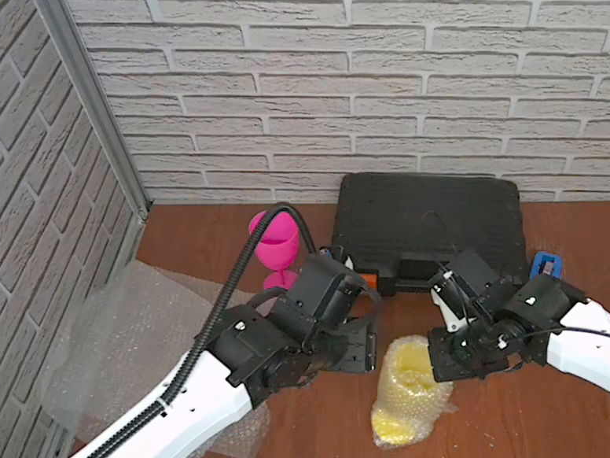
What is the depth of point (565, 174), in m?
1.218
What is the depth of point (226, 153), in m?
1.162
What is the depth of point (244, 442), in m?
0.890
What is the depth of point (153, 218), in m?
1.255
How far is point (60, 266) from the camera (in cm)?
97.0
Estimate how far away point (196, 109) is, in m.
1.085
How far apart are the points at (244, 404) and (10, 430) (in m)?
0.573
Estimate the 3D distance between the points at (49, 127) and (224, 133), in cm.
30.3
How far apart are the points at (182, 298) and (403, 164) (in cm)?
51.5
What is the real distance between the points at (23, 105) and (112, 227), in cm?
34.8
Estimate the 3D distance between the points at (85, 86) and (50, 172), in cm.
18.3
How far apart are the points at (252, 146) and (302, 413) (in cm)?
54.7
